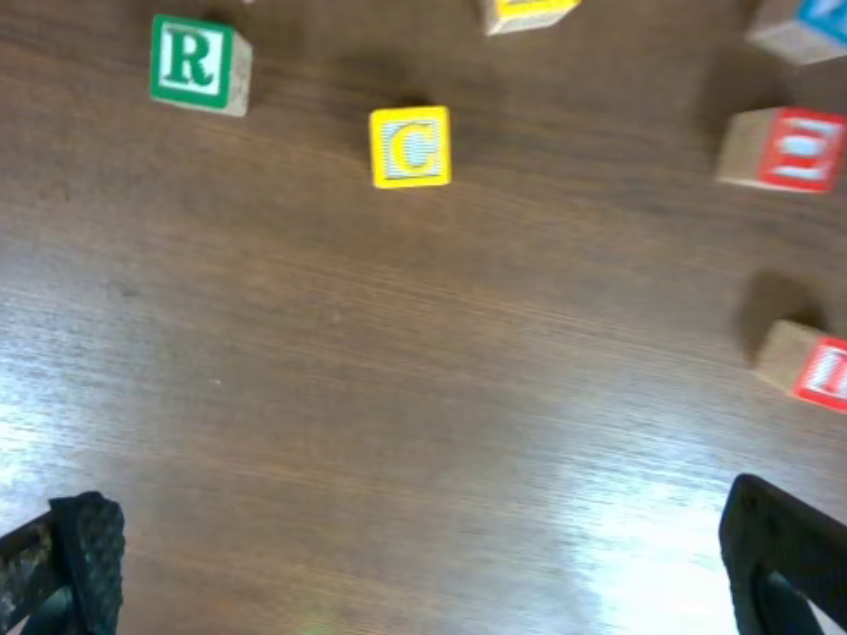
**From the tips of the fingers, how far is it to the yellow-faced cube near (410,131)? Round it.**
around 17 centimeters

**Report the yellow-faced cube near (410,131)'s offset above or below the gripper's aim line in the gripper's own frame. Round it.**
4 centimeters up

